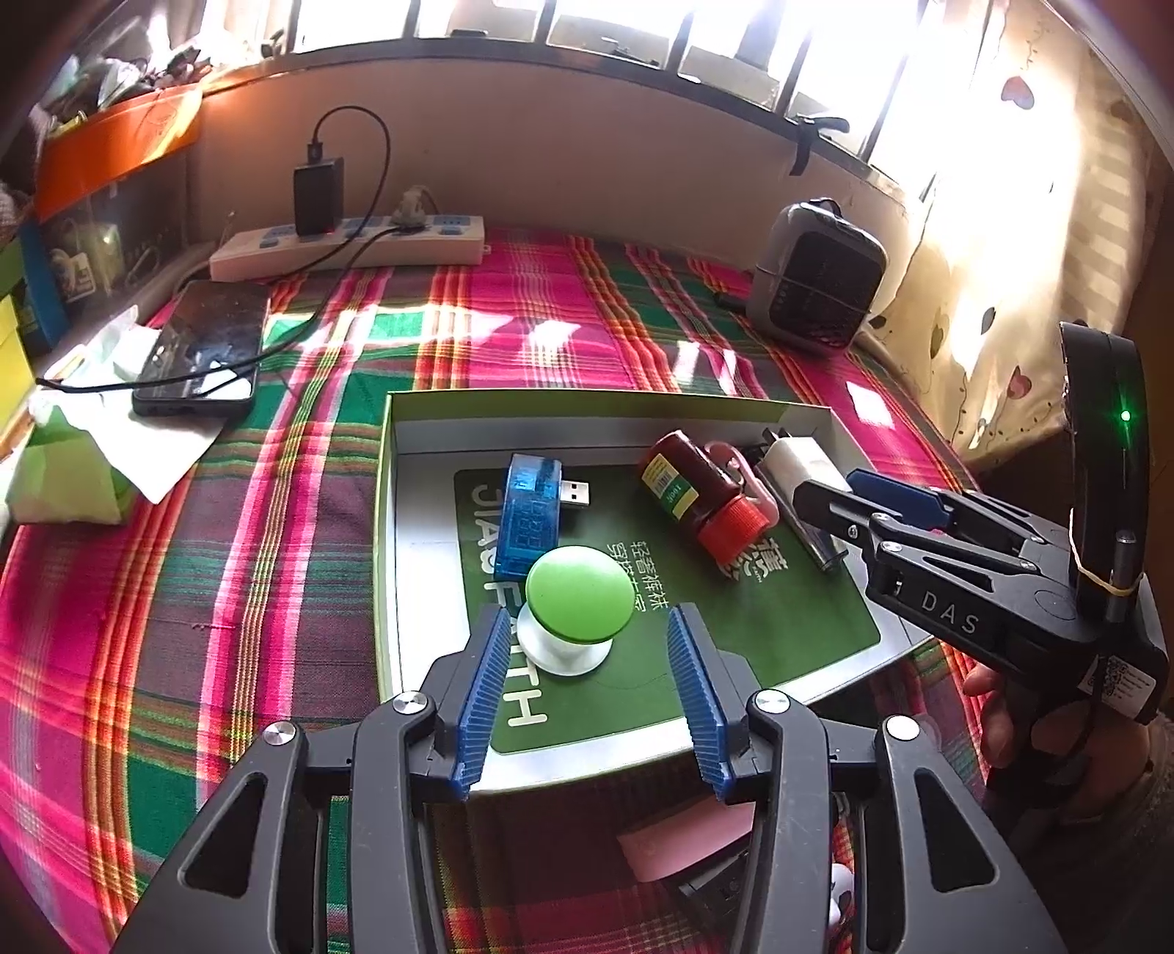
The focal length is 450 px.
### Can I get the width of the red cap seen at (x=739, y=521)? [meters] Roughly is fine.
That'd be about 0.02m.

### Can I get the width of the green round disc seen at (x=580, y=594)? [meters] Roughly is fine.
That'd be about 0.03m.

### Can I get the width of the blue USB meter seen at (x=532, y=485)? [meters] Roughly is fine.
That'd be about 0.02m.

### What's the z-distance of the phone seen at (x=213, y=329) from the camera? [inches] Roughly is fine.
Around 8in.

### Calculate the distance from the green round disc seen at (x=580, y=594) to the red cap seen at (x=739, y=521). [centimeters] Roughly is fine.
They're about 8cm apart.

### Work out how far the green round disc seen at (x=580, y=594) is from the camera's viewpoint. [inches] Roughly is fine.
I'd estimate 5in.

